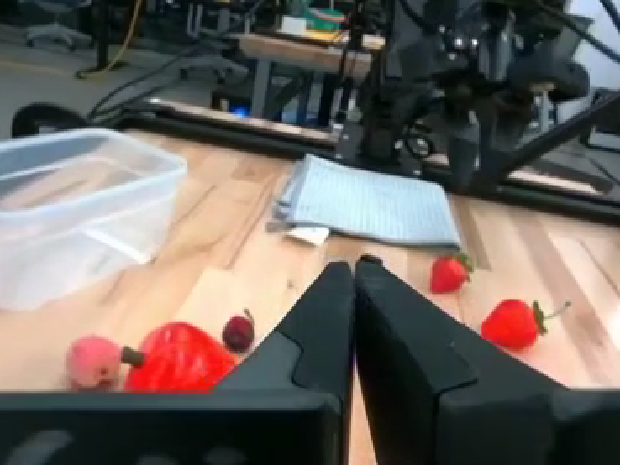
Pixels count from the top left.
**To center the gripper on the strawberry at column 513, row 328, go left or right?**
Right.

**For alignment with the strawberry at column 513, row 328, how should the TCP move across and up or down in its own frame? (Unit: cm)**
Right by 15.5 centimeters / down by 18.9 centimeters.

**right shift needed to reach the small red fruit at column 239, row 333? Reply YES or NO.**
NO.

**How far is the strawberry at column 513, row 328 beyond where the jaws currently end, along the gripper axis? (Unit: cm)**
Approx. 26.6 centimeters.

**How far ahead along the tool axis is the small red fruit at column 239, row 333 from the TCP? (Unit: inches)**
Approx. 8.9 inches.

